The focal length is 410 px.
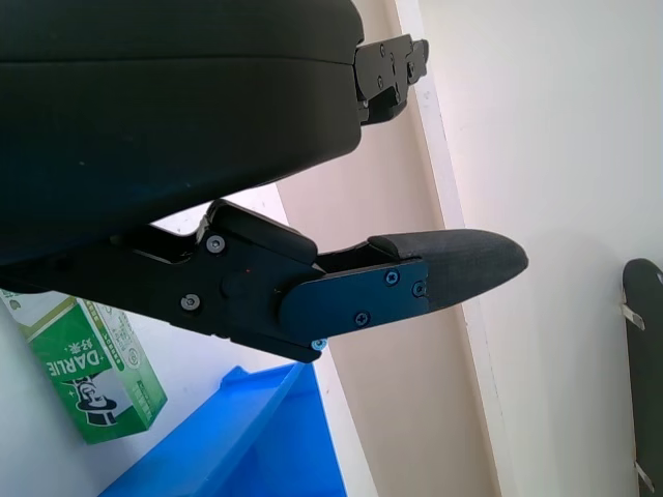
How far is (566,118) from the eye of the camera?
621mm

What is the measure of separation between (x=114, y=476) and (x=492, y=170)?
2.057ft

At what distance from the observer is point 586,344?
74.7cm

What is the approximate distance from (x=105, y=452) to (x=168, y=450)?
3.4 centimetres

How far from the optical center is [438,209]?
615 millimetres

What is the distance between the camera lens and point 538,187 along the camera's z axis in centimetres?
65.9

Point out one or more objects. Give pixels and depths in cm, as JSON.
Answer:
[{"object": "box", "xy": [89, 368], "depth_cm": 19.5}]

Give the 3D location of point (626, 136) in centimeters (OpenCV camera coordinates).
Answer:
(46.0, -16.9, 62.5)

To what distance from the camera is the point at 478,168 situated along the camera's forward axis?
65.4cm

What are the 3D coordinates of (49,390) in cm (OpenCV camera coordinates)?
(-13.8, 7.2, 19.8)

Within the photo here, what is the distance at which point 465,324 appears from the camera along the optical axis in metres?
0.718

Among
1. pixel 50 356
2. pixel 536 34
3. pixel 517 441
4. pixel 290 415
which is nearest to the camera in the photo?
pixel 50 356

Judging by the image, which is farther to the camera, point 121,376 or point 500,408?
point 500,408

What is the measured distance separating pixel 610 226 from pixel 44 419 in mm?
782

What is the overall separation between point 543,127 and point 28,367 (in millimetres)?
688

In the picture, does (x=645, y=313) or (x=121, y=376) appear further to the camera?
(x=645, y=313)

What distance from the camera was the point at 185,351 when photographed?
11.84 inches

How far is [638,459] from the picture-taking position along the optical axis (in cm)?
82.8
